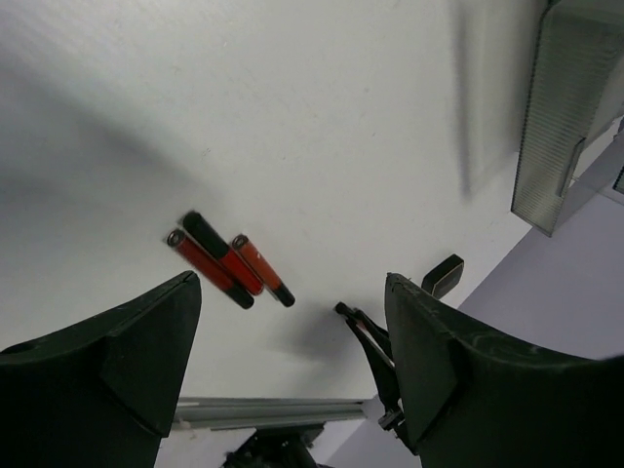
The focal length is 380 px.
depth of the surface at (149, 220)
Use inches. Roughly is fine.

9 inches

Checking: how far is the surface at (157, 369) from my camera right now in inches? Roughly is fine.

4 inches

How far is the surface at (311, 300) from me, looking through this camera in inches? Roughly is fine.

15 inches

